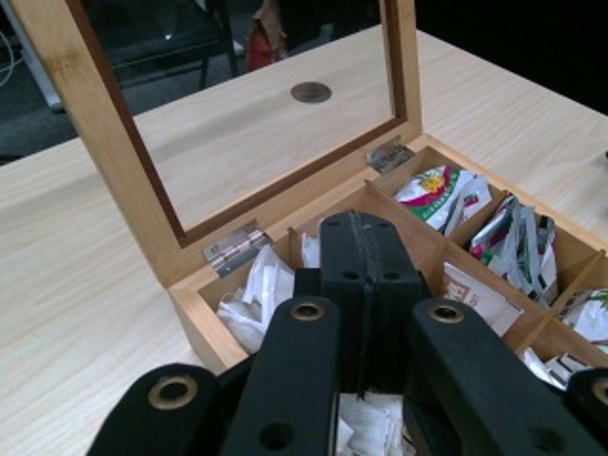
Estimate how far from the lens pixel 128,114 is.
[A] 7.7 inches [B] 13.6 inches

A

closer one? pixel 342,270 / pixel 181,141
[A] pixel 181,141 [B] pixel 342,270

B

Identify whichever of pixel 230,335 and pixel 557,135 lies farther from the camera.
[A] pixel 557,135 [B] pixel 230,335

A

